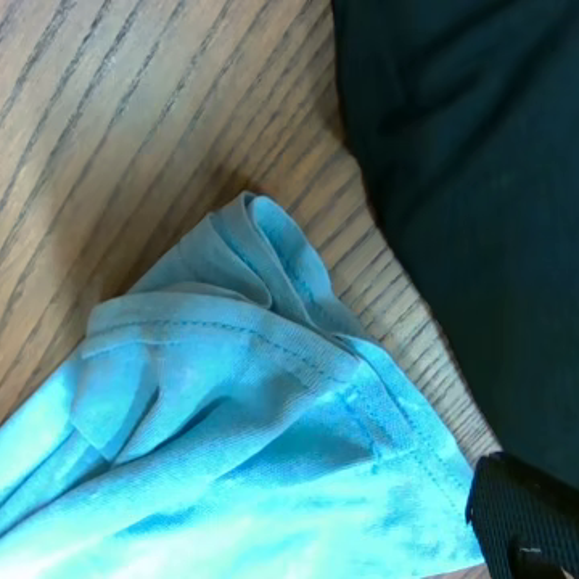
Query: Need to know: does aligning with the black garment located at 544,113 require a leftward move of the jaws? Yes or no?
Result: No.
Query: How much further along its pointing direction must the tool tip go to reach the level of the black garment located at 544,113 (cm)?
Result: 10.1 centimetres.
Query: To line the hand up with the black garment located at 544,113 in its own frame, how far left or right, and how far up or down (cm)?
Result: 10.0 centimetres right, 5.3 centimetres up.
